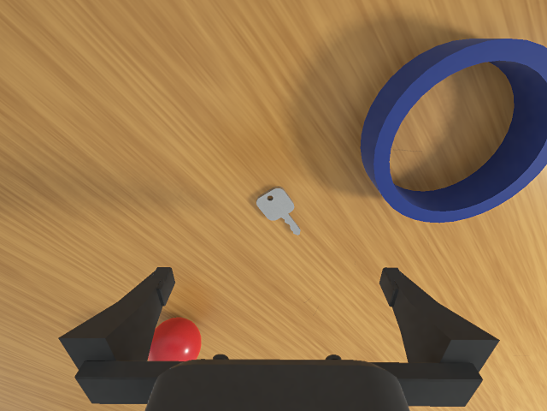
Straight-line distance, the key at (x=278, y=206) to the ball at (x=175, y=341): 13 cm.
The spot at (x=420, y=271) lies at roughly 21 cm from the camera.
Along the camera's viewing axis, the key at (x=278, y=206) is 18 cm out.
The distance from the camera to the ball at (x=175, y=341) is 21 cm.
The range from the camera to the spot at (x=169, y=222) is 19 cm.
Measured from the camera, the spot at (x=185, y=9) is 12 cm away.
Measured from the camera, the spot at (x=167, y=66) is 14 cm away.
